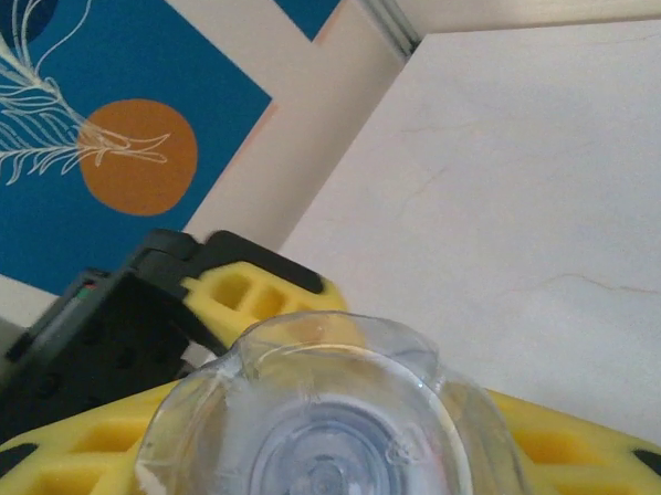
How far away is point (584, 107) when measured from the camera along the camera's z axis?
460 millimetres

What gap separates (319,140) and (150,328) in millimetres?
640

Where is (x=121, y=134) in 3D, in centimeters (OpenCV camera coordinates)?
(-27.8, -15.1, 57.0)

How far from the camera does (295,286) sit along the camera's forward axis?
4.87 inches

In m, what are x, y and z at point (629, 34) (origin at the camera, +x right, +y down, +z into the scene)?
(0.321, -0.229, 0.463)

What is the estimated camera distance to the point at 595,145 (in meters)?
0.433

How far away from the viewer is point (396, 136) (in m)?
0.644

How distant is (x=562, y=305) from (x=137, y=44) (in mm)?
572

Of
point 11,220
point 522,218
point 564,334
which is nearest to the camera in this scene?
point 564,334

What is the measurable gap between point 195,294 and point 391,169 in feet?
1.720

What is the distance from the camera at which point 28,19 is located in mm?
481

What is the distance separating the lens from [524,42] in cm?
55.9

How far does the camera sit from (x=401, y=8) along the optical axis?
70.1cm

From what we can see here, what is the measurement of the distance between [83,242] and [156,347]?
1.725ft

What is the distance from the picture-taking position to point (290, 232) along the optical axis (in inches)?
30.34

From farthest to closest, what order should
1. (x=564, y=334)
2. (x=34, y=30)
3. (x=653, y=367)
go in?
(x=34, y=30) > (x=564, y=334) > (x=653, y=367)

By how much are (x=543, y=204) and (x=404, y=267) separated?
16.5 cm

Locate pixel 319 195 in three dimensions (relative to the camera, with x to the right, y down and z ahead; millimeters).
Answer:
(-17, -84, 698)

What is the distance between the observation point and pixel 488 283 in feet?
1.443

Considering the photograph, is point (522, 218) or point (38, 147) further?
point (38, 147)

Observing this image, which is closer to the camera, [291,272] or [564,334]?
[291,272]

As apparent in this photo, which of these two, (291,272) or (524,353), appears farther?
(524,353)

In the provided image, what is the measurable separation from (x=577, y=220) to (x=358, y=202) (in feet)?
0.966
